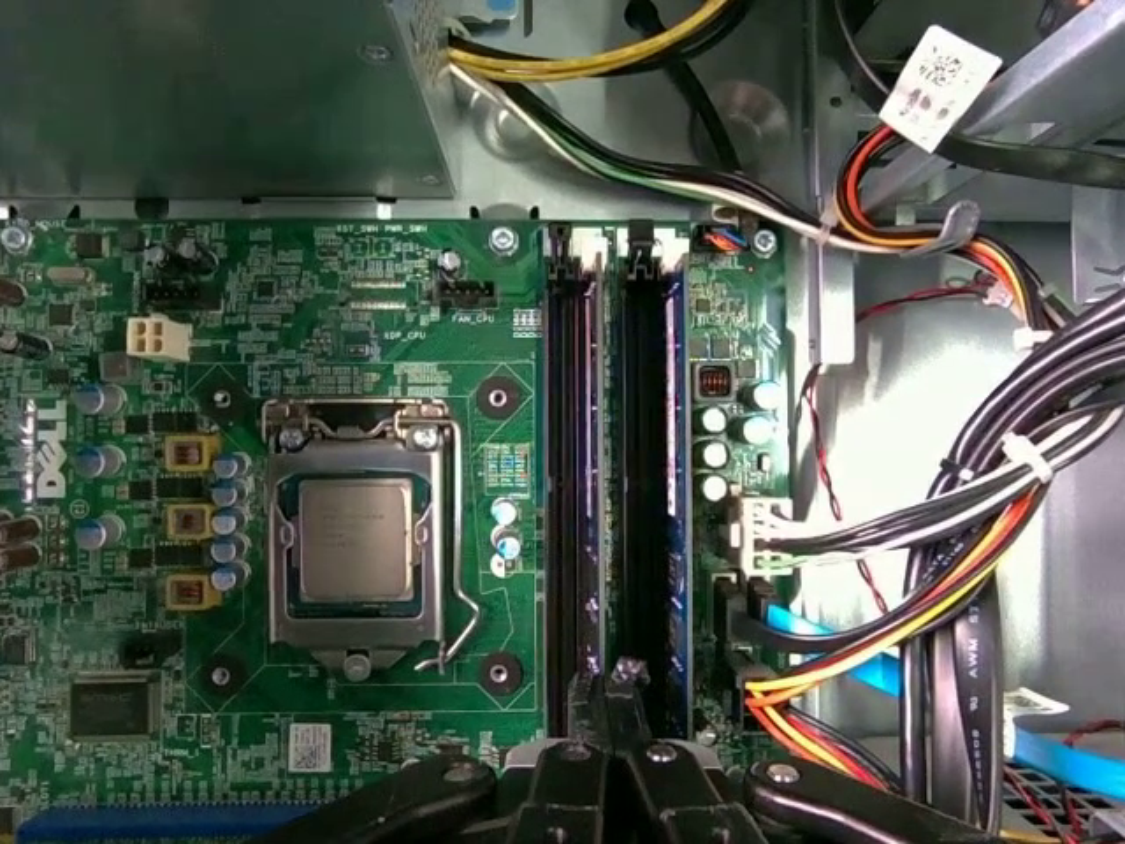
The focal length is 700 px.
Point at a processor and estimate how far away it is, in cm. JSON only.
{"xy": [355, 547], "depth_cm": 18.4}
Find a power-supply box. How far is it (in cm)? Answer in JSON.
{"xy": [213, 97], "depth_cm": 14.2}
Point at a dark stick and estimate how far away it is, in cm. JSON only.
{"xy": [593, 477], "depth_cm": 18.6}
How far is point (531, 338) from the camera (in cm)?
19.3
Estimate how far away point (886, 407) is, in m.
0.212
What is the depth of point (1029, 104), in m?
0.118
